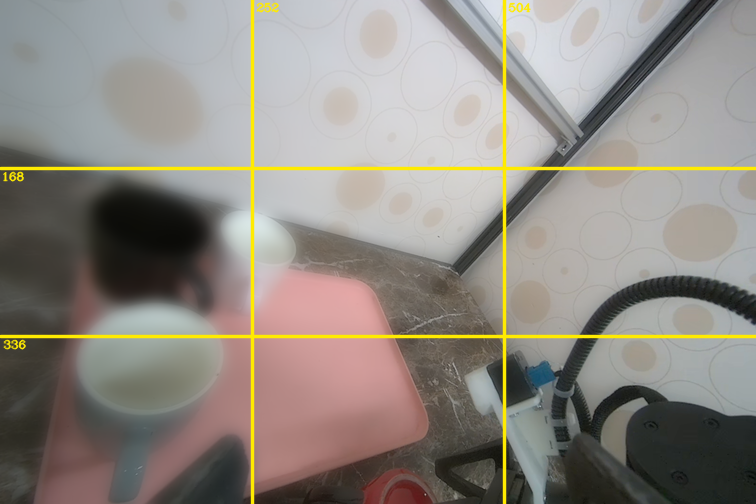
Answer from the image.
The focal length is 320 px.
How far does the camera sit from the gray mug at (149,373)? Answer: approximately 27.2 cm
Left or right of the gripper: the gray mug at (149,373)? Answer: left
